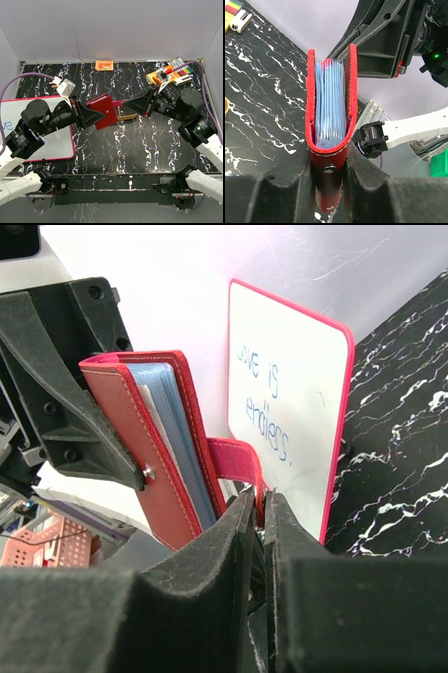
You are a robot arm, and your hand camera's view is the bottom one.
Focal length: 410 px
1. How far would my fingertips travel in a straight line to get to the wallet at (154, 449)?
Options: 2.0 inches | 3.8 inches
2.0 inches
